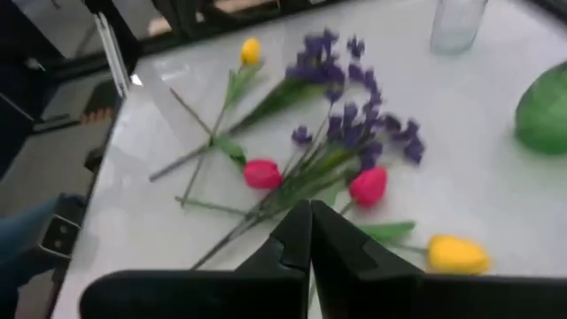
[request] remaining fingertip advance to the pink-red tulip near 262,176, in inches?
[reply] About 7.9in
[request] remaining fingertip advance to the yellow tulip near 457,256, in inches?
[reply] About 4.1in
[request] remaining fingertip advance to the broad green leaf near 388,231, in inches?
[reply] About 5.8in
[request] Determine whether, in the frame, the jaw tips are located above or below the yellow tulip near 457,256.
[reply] Above
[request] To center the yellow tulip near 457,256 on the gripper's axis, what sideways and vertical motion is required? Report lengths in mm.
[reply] 138mm to the right; 107mm down
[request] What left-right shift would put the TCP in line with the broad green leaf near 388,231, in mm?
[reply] 93mm to the right
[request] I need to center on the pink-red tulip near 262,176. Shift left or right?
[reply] Left
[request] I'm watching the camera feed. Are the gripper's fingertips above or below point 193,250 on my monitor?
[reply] Above
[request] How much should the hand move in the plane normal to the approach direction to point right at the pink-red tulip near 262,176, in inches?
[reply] 1.4in to the left; 2.9in down
